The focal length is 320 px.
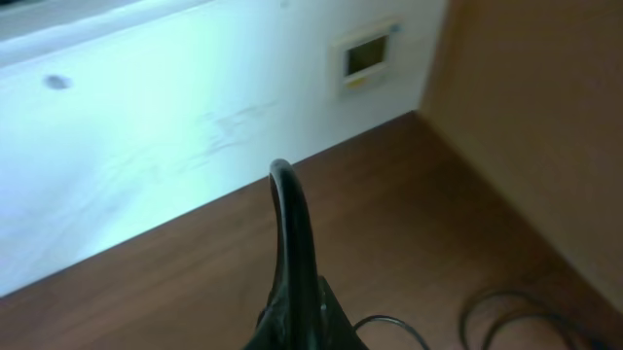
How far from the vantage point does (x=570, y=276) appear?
0.510m

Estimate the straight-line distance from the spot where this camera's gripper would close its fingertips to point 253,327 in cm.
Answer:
46.8

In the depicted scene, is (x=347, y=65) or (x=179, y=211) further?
(x=179, y=211)

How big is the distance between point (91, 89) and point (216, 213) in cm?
31.6

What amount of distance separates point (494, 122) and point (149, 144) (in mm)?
573

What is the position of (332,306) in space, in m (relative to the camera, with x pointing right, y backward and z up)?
(0.005, -0.071, -0.030)

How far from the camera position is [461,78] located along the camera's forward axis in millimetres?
577

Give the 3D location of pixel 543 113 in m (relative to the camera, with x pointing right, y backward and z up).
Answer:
(0.348, -0.465, 0.091)

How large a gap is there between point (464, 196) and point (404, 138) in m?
0.174

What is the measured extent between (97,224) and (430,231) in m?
0.585

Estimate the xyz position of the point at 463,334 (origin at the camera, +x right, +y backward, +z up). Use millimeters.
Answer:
(235, -476, -244)

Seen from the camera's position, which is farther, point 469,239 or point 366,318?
point 469,239

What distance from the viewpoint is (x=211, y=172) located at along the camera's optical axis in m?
0.577

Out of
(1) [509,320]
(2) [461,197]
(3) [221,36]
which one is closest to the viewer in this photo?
(3) [221,36]

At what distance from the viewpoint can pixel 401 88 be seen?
25.46 inches

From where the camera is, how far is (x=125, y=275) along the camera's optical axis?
0.567 meters

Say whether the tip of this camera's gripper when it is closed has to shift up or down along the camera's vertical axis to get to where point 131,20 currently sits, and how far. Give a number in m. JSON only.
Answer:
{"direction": "up", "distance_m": 0.201}

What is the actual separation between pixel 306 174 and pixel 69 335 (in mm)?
493

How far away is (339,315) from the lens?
0.067 m

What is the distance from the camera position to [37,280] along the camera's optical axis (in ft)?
1.884

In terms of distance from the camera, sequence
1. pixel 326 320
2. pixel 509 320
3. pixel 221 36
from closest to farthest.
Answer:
pixel 326 320
pixel 221 36
pixel 509 320

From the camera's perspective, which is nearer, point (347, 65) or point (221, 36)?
point (221, 36)

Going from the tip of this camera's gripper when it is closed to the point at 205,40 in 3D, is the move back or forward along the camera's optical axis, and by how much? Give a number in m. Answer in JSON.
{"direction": "forward", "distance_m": 0.295}

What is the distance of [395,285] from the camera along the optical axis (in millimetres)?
523

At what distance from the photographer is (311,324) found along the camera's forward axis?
0.068m

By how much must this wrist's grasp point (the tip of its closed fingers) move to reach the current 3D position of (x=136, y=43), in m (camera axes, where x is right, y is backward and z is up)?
(-0.196, -0.262, 0.184)

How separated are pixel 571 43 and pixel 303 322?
50.7cm
